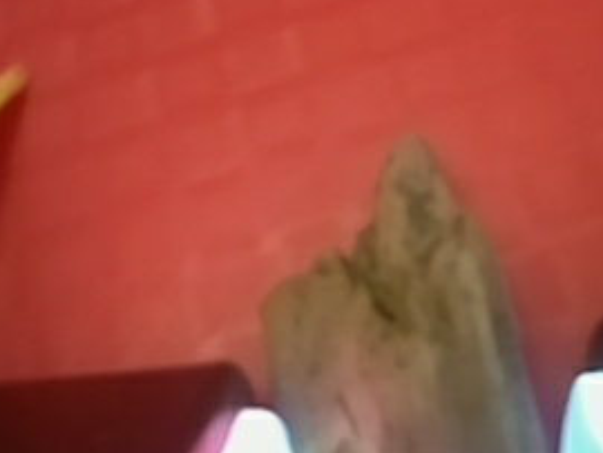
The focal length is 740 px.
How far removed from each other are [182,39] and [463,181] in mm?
38

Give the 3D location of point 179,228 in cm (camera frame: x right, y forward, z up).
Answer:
(-1.3, 8.2, 0.0)

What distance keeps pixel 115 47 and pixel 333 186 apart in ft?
0.107

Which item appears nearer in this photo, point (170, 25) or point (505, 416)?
point (505, 416)

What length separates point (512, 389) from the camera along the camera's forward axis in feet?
0.199

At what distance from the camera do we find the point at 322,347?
0.213ft

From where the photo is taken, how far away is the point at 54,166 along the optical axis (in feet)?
0.285

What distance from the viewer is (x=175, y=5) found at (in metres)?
0.090

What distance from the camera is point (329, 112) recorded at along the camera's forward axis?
82 millimetres

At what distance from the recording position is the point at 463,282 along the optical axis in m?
0.064

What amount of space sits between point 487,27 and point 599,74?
0.54 inches

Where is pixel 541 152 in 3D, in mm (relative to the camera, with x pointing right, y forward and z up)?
(25, 75, 7)

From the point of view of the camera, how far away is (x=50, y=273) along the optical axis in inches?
3.29

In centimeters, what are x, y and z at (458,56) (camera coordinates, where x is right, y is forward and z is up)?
(1.7, 8.0, 1.9)

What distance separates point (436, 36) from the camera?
8.1 centimetres

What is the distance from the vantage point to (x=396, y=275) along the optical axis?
65 millimetres

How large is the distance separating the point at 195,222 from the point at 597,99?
4.5 centimetres

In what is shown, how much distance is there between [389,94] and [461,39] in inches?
0.42

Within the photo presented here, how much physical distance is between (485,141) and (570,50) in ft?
0.048

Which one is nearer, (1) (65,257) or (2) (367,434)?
(2) (367,434)

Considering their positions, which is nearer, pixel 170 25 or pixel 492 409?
pixel 492 409
